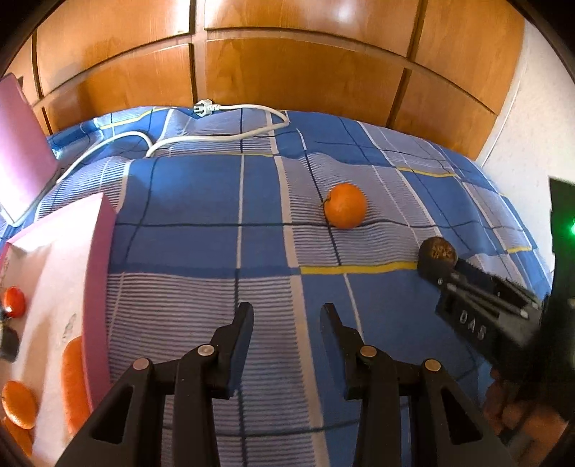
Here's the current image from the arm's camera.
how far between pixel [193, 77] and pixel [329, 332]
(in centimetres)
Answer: 42 centimeters
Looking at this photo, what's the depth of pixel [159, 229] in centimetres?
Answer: 17 centimeters
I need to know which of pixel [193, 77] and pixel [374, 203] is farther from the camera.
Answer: pixel [193, 77]
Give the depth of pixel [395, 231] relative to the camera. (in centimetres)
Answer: 20 centimeters
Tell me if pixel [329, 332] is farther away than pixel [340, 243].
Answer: no
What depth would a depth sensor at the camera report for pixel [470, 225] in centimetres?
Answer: 22 centimeters
